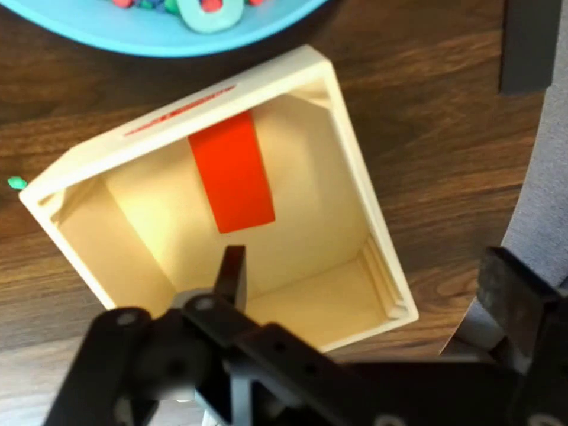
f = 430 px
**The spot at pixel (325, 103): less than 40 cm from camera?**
Yes.

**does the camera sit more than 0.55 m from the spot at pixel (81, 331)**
No.

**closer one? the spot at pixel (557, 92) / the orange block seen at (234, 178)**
The orange block seen at (234, 178).

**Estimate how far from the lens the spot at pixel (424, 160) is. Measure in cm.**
24.1 cm.

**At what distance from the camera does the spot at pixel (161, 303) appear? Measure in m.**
0.243 m.

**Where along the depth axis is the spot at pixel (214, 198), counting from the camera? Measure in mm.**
223 mm.

